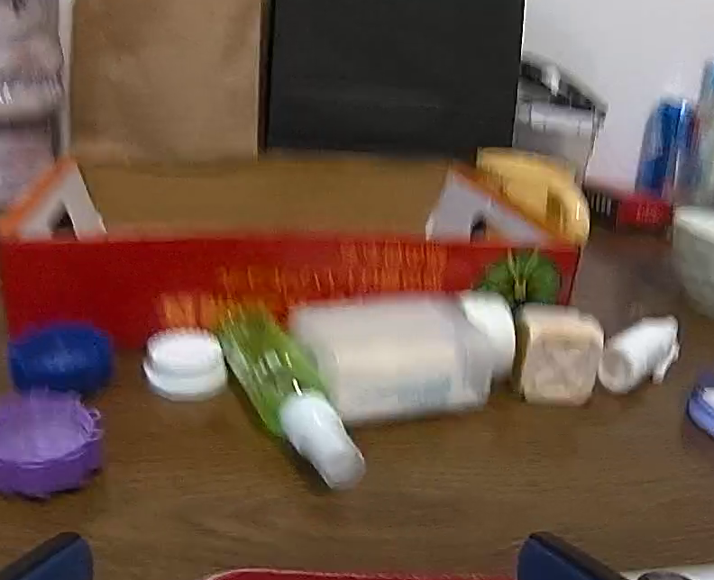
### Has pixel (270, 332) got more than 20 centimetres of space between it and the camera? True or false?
True

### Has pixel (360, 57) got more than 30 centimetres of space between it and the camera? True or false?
True

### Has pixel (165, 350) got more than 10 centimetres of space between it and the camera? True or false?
True

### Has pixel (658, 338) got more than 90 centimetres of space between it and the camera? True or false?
False

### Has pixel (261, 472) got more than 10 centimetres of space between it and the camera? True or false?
True

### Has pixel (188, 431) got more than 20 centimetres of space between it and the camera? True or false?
True

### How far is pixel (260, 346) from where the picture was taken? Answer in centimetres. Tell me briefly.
It's 31.6 centimetres away.

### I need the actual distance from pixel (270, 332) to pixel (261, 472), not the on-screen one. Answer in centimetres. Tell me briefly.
I get 7.8 centimetres.

